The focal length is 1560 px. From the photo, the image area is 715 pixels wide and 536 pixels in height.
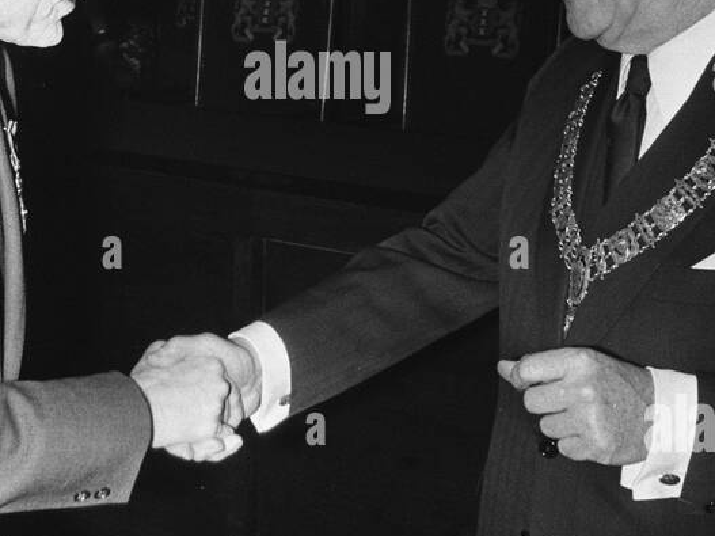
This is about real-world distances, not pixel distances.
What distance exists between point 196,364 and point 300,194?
1026mm

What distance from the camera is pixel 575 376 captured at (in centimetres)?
150

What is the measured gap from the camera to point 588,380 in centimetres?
150

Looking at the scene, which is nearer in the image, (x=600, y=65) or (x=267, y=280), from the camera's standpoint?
(x=600, y=65)

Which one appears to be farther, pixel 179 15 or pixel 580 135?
pixel 179 15

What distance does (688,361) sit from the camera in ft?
5.19

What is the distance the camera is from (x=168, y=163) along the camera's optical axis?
3152mm

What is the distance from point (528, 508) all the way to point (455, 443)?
1.15 m

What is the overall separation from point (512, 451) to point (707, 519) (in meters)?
0.23

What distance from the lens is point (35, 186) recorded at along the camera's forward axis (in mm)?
3299

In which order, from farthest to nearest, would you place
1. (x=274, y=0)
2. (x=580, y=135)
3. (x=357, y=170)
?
1. (x=274, y=0)
2. (x=357, y=170)
3. (x=580, y=135)

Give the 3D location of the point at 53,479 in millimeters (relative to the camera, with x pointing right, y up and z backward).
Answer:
(-279, -194, -1446)

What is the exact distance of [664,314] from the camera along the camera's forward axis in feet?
5.21

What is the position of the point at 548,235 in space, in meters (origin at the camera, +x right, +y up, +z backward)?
(0.21, 0.04, -1.72)

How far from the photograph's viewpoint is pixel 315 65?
15.6ft

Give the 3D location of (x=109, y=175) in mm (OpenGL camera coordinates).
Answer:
(-515, 191, -3219)

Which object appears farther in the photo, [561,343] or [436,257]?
[436,257]

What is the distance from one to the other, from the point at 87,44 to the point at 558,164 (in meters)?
3.46

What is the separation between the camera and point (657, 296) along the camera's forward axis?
1.59 meters

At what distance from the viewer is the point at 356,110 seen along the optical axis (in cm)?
563

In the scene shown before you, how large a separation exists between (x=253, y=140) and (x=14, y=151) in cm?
179

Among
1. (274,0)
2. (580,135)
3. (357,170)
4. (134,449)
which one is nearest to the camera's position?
(134,449)

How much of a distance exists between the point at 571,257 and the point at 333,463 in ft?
4.62
